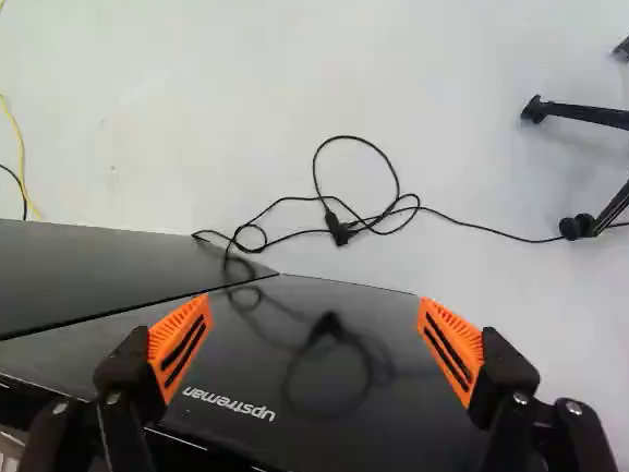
Give me the depth of pixel (581, 136).
(1) 35.5 centimetres (2) 52.8 centimetres (3) 78.7 centimetres
-> (3)
Is pixel (120, 391) less than 20 centimetres out from the lens?
(1) No (2) Yes
-> (2)
Which sits in front relative to the camera, pixel (143, 355) or pixel (16, 275)?
(1) pixel (143, 355) (2) pixel (16, 275)
-> (1)
Estimate depth: pixel (480, 283).
(1) 158.2 centimetres (2) 82.0 centimetres
-> (2)
Pixel (95, 200) is how far from the camera?
(1) 60.9 centimetres (2) 119.8 centimetres
-> (2)
Find the distance between pixel (81, 335) and the camera.
(1) 9.8 centimetres (2) 25.6 centimetres (3) 15.8 centimetres (4) 6.0 centimetres
-> (2)
What distance is there between pixel (81, 335) and pixel (581, 136)?
(1) 125.1 centimetres (2) 87.7 centimetres (3) 43.1 centimetres (4) 61.5 centimetres
-> (1)
